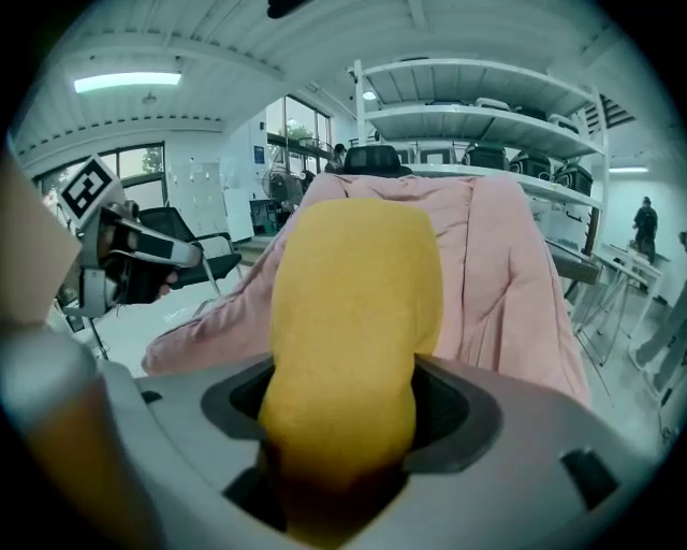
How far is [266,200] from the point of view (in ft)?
12.079

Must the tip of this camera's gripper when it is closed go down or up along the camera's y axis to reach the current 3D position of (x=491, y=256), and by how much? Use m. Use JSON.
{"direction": "up", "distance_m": 0.091}

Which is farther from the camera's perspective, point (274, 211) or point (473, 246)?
point (274, 211)

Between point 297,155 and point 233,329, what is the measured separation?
260.11 inches

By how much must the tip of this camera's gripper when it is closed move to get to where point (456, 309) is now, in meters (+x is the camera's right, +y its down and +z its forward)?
(0.273, 0.035, 0.236)

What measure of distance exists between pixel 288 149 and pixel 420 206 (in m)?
6.100

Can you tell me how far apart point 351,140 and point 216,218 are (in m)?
7.495

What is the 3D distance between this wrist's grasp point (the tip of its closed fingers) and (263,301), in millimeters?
269

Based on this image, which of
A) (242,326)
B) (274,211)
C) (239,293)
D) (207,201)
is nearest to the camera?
(242,326)

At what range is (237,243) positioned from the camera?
3.064 m

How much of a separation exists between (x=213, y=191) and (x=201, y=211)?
1.464ft

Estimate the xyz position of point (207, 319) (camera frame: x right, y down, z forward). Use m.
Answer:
(-0.255, 0.085, 0.240)

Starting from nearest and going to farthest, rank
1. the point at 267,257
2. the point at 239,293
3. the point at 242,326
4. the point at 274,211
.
the point at 242,326
the point at 239,293
the point at 267,257
the point at 274,211

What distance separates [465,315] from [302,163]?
6698 mm

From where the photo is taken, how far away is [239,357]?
0.234 meters

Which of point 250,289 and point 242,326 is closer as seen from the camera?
point 242,326

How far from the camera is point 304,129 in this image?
15.952 feet

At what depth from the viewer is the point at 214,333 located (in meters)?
0.226

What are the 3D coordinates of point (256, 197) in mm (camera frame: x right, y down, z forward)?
(-2309, -1961, 3617)

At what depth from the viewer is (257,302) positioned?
0.308m

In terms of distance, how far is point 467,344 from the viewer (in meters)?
0.279

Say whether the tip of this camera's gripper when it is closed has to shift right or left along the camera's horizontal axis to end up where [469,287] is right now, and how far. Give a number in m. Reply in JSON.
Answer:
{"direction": "right", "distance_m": 0.300}

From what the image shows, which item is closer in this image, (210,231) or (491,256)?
(491,256)

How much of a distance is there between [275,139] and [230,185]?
8.504 feet

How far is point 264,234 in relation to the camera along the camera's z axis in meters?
3.390

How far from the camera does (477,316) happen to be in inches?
11.33

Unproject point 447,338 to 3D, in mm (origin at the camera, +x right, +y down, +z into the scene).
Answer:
(235, 152, 327)
